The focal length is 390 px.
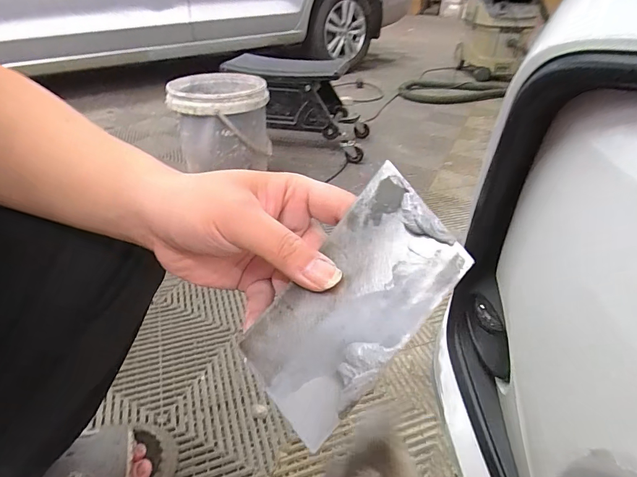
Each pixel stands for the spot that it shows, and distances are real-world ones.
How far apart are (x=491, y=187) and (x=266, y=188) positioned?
8.01 inches

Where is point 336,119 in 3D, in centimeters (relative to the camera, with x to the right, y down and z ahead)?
(6.9, -44.8, 145.7)

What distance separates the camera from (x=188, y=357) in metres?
0.725

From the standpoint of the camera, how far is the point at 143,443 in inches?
22.24

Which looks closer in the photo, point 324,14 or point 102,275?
point 102,275

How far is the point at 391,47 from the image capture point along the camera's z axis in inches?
96.65

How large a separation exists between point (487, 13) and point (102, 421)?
7.165 ft

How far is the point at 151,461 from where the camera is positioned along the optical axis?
0.540 m

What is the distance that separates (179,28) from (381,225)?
189.6 cm

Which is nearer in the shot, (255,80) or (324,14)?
(255,80)

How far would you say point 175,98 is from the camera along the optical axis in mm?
1016

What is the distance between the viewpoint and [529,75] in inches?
9.49

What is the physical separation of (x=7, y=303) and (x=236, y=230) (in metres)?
0.270

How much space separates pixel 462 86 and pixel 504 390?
1927mm

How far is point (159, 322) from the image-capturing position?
798 mm

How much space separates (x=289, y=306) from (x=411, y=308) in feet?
0.225

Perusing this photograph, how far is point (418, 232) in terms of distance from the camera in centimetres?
19.0

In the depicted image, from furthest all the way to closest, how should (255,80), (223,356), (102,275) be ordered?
(255,80)
(223,356)
(102,275)

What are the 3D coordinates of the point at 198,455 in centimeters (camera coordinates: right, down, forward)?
(-18.0, 32.4, 58.0)

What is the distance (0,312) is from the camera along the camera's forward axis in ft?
1.111

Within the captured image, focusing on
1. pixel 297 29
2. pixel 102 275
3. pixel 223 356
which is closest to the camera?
pixel 102 275

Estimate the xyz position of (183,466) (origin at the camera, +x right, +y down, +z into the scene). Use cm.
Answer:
(-19.7, 33.3, 56.6)

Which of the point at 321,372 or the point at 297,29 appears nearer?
the point at 321,372
